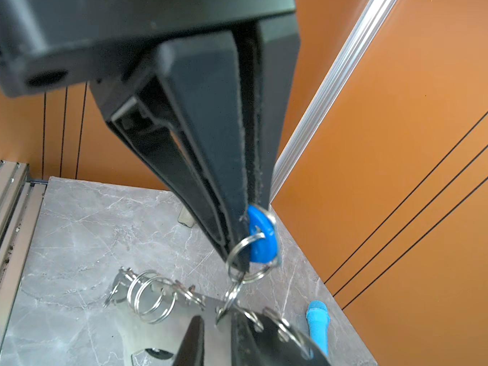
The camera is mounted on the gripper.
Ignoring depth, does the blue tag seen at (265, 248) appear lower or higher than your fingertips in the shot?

higher

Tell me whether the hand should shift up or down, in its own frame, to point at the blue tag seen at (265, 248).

up

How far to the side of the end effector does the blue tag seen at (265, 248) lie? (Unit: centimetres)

1.8 right

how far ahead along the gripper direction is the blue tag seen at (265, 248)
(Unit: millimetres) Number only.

7

